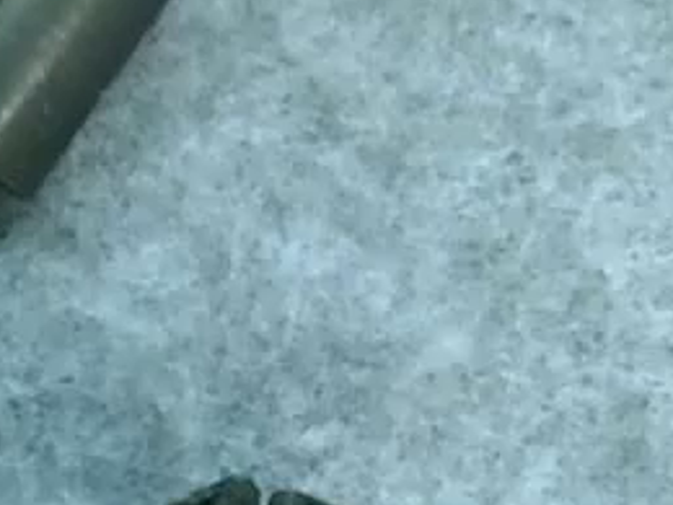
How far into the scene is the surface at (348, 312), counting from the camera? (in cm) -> Approximately 14.1 cm
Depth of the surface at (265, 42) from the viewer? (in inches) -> Approximately 5.8 in
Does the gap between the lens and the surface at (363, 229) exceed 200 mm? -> No
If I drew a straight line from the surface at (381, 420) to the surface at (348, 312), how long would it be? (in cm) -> Approximately 1.4 cm
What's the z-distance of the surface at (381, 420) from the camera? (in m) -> Approximately 0.139 m
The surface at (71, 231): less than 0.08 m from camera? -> No
